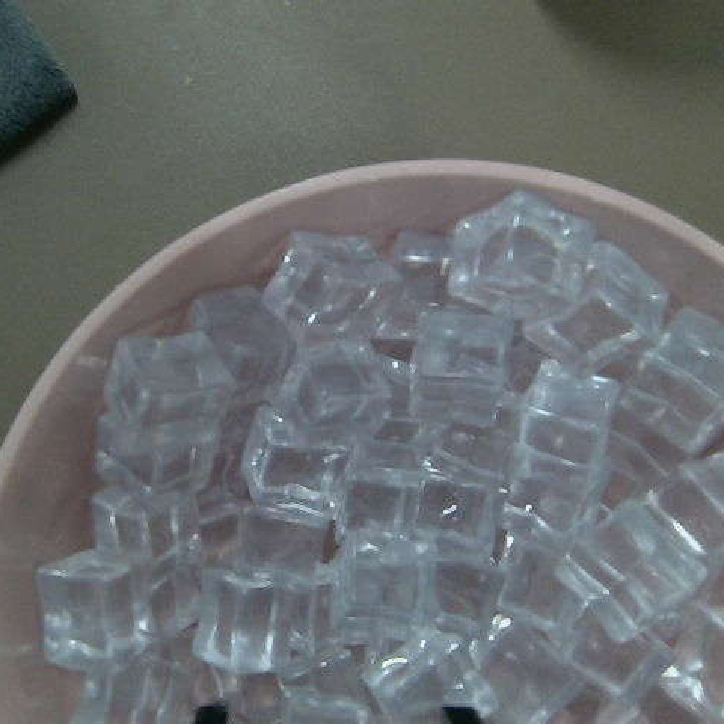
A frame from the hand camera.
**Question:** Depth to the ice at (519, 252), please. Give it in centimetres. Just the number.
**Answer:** 15.5

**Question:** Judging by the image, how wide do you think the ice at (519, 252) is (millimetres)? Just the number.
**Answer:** 29

